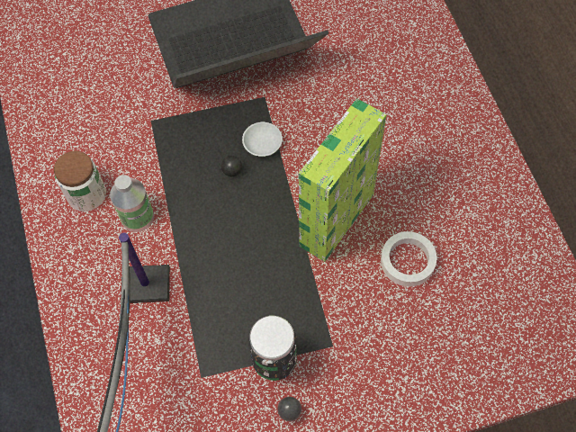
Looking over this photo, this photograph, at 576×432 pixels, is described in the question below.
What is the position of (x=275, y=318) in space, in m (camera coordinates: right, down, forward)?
(-0.021, 0.174, 1.397)

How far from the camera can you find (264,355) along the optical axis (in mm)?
1369

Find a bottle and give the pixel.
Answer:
(131,203)

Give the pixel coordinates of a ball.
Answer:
[289,409]

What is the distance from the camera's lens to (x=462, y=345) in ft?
4.954

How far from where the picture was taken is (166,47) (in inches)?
71.16

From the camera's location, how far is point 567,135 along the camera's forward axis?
2.491 meters

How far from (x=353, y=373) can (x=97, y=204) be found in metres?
0.603

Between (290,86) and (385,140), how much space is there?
0.241 metres

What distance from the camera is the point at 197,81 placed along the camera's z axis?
1.775m

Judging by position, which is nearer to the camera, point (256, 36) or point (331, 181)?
point (331, 181)

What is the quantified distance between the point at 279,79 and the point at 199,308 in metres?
0.543

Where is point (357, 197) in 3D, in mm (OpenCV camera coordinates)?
(130, -34, 1535)

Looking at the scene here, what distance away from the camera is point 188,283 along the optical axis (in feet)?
5.160

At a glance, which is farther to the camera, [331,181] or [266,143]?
[266,143]

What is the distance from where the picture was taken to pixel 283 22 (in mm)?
1831

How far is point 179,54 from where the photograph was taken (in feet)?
5.896

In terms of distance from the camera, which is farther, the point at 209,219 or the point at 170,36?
the point at 170,36

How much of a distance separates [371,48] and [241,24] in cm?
29.3
